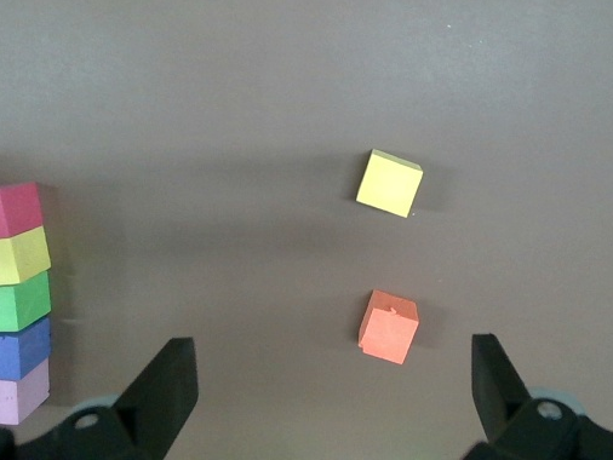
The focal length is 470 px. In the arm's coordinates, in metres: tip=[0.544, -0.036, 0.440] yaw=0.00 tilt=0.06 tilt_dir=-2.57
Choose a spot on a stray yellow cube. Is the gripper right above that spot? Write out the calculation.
Stray yellow cube: at (391, 178)
Where the gripper would land: (370, 174)
Gap right in the picture ~ 0.025 m
Gap up in the picture ~ -0.005 m
Picture right, in the arm's axes = (cos(yaw), sin(yaw)) = (cos(0.00), sin(0.00)) = (1.000, 0.000)
Picture up, in the arm's axes = (-sin(yaw), cos(yaw)) = (0.000, 1.000)
Move = gap right * picture right + gap up * picture up = 0.025 * (1.000, 0.000) + (-0.005) * (0.000, 1.000) = (0.025, -0.005) m
Target = tip + move = (0.544, -0.036) + (0.025, -0.005) = (0.569, -0.041) m
Length of the move = sqrt(0.025**2 + (-0.005)**2) = 0.025 m
Lined up (within 0.02 m)? 0.025 >= 0.02, so no
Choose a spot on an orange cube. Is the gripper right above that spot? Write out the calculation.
Orange cube: at (391, 321)
Where the gripper would land: (370, 174)
Gap right in the picture ~ 0.025 m
Gap up in the picture ~ -0.182 m
Picture right, in the arm's axes = (cos(yaw), sin(yaw)) = (cos(0.00), sin(0.00)) = (1.000, 0.000)
Picture up, in the arm's axes = (-sin(yaw), cos(yaw)) = (0.000, 1.000)
Move = gap right * picture right + gap up * picture up = 0.025 * (1.000, 0.000) + (-0.182) * (0.000, 1.000) = (0.025, -0.182) m
Target = tip + move = (0.544, -0.036) + (0.025, -0.182) = (0.569, -0.218) m
Length of the move = sqrt(0.025**2 + (-0.182)**2) = 0.184 m
Lined up (within 0.02 m)? 0.184 >= 0.02, so no
